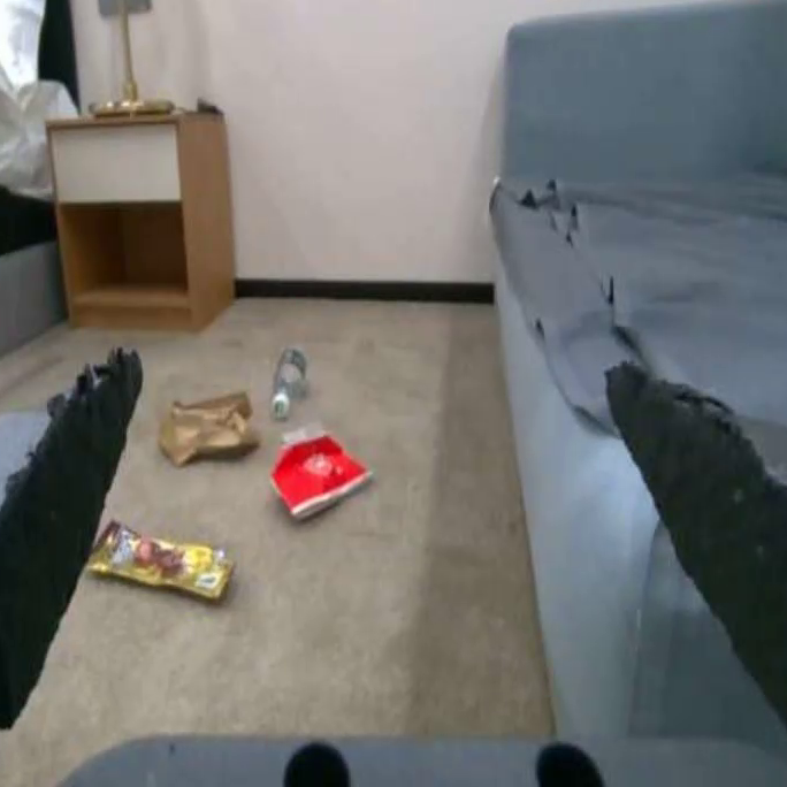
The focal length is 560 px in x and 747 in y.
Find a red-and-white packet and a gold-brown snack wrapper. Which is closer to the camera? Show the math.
Red-and-white packet: at (313, 474), depth ≈ 85.3 cm
Gold-brown snack wrapper: at (206, 428), depth ≈ 97.5 cm
Comparison: 85.3 < 97.5
Closer: red-and-white packet
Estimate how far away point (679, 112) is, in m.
1.31
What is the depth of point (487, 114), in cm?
156.4
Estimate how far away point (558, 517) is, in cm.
30.1
